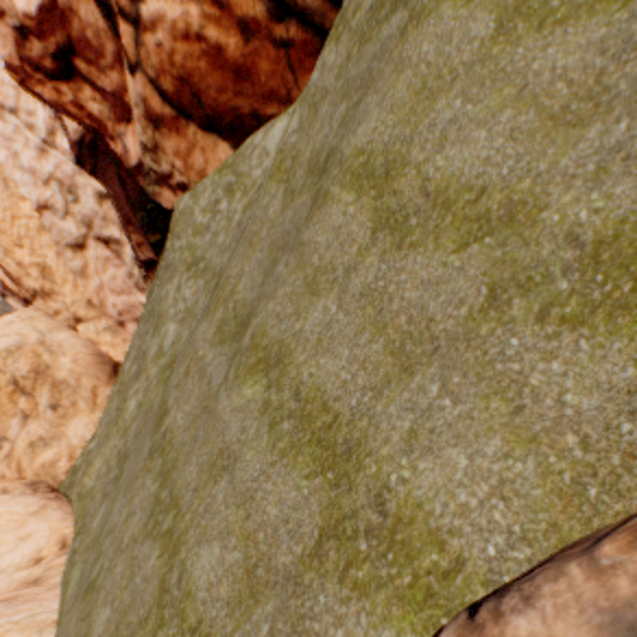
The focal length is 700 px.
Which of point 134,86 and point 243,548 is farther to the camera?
point 134,86

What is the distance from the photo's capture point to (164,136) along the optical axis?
2913 cm

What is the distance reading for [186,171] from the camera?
96.7 feet

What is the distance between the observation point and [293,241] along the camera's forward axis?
12925mm

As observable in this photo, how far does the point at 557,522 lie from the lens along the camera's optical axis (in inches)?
200

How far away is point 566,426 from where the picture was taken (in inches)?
217

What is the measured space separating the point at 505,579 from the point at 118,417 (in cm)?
2415

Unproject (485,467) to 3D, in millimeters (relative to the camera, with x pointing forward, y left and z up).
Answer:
(5813, -1448, -1306)

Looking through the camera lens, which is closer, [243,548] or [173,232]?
[243,548]

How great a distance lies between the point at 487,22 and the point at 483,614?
842cm

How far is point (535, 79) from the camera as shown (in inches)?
344

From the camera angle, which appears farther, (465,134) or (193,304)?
(193,304)

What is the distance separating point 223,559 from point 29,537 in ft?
58.9

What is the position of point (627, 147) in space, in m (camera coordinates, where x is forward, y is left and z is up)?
(6.79, -2.90, 1.53)

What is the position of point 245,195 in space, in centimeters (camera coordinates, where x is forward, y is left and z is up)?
(2564, 241, 393)

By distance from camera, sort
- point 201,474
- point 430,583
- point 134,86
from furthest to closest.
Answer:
1. point 134,86
2. point 201,474
3. point 430,583

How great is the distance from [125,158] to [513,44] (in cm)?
2615

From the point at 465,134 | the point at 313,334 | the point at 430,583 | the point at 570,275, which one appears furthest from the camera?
the point at 313,334

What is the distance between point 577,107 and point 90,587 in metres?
12.6

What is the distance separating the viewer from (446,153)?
9.49m

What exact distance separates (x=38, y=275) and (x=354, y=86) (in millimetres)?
63140

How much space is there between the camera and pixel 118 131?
32950mm

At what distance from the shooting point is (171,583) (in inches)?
381
